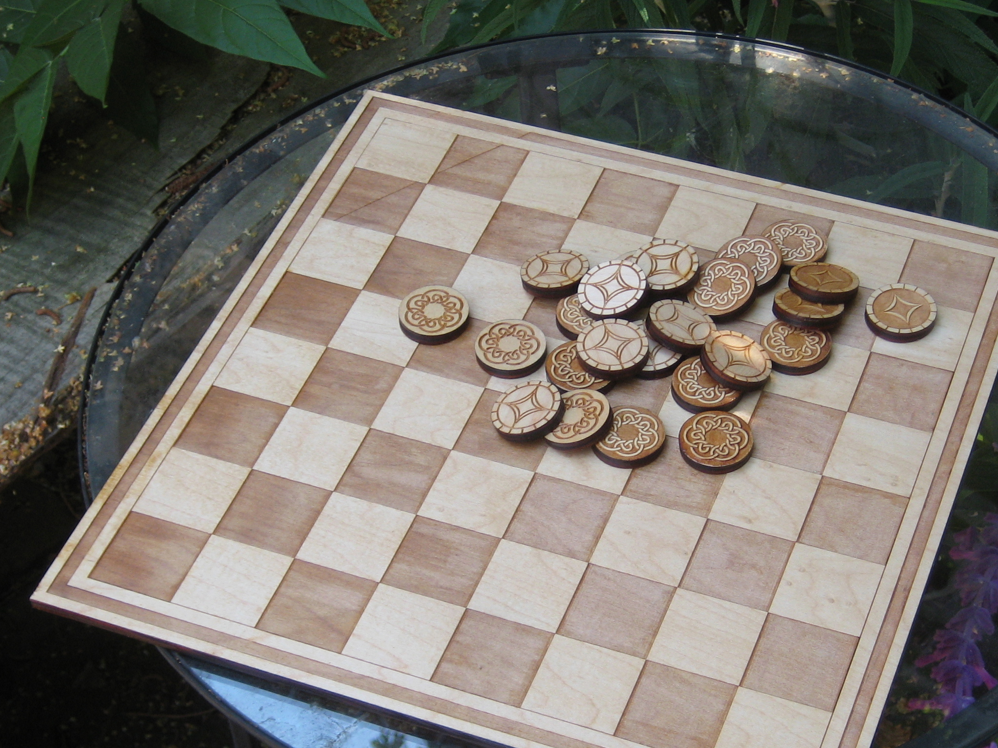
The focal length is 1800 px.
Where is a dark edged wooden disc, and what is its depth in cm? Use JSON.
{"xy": [716, 442], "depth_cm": 82.5}
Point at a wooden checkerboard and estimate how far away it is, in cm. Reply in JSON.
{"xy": [543, 541], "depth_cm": 80.6}
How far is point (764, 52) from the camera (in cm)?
101.9
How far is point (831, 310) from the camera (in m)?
0.865
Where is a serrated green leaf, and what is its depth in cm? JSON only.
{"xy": [224, 6], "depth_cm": 100.4}
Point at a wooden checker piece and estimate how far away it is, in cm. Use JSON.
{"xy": [901, 312], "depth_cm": 86.5}
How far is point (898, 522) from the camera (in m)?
0.808
